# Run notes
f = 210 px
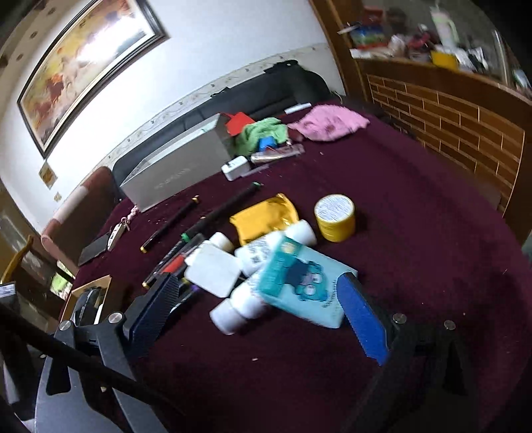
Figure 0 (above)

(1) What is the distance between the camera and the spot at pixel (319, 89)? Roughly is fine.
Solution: Roughly 115 centimeters
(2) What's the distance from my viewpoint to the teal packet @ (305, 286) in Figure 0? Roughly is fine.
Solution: Roughly 14 centimeters
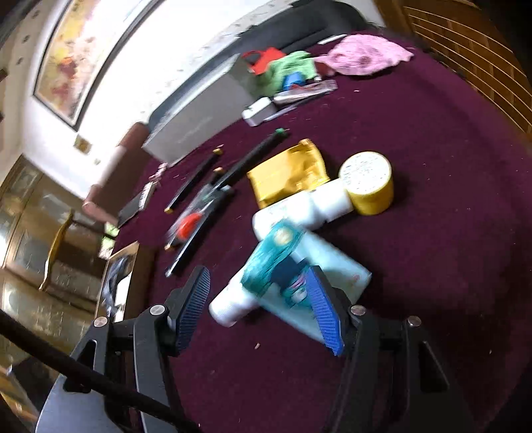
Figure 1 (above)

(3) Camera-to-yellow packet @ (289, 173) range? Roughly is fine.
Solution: Roughly 19 centimeters
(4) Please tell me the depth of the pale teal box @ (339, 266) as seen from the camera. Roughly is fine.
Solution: Roughly 12 centimeters
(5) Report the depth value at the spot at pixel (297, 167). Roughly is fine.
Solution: Roughly 19 centimeters
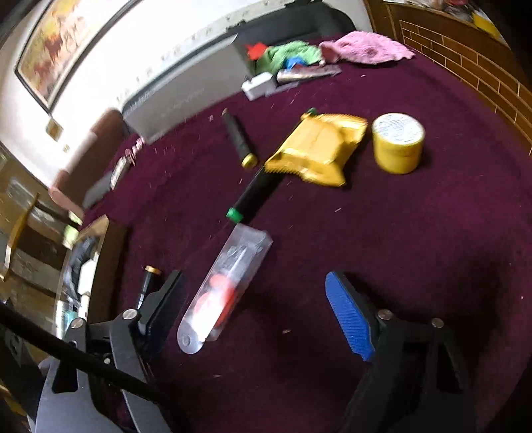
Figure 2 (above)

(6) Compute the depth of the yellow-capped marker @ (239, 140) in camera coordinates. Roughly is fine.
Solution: Roughly 22 centimeters
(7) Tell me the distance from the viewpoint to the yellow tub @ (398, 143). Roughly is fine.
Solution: Roughly 11 centimeters
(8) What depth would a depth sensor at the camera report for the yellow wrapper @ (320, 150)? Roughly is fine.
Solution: Roughly 14 centimeters
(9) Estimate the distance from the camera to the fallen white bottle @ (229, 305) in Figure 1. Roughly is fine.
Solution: Roughly 15 centimeters
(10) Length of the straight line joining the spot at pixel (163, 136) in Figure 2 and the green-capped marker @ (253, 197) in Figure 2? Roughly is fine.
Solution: Roughly 34 centimeters
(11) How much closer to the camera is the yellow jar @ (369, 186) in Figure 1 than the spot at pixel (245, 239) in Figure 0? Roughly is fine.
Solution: 10 centimeters
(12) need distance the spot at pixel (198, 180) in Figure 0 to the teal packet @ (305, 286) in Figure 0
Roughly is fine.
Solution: Roughly 37 centimeters
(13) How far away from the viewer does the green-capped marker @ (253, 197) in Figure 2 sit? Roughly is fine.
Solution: Roughly 17 centimeters
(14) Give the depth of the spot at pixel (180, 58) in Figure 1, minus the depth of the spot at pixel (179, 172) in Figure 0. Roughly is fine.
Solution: 70 centimeters
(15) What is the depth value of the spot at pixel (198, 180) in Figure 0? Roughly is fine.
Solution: Roughly 44 centimeters
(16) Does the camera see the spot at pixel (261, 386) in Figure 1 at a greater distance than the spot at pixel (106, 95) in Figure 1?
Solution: No
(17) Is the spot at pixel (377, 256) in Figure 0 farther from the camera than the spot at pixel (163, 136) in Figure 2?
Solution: No
